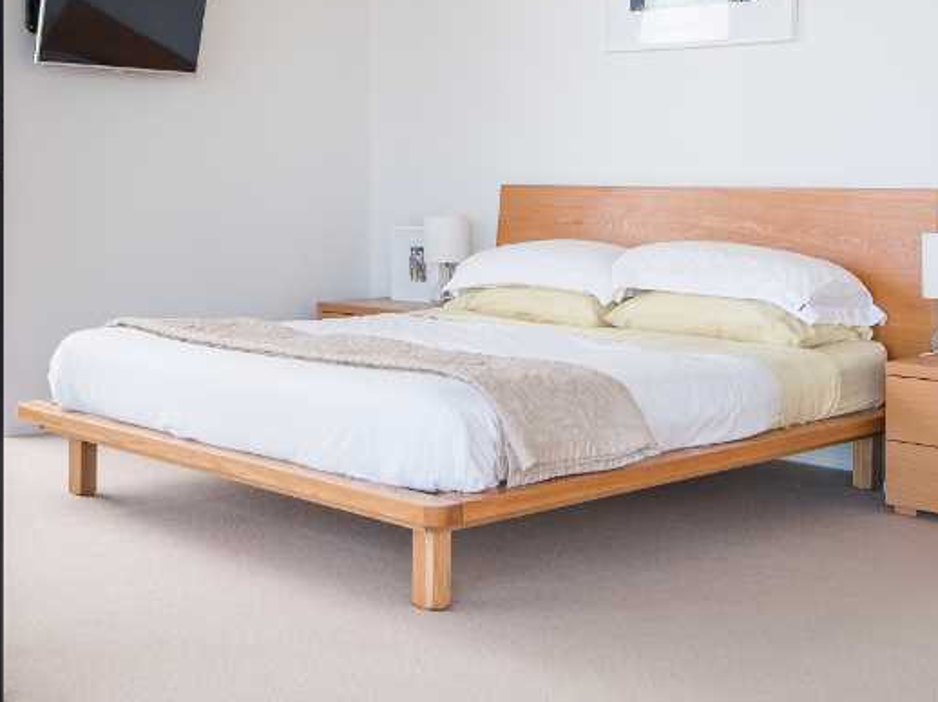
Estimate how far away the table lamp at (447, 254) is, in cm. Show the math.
Endpoints: (436, 216), (439, 293)
Physical size ≈ 32.1 cm
Size in pixels = √((439 − 436)² + (293 − 216)²) = 77 px
Focal length ≈ 1390 px
Distance = focal length × physical size ÷ size in pixels = 1390 × 32.1 ÷ 77 = 579.5 cm
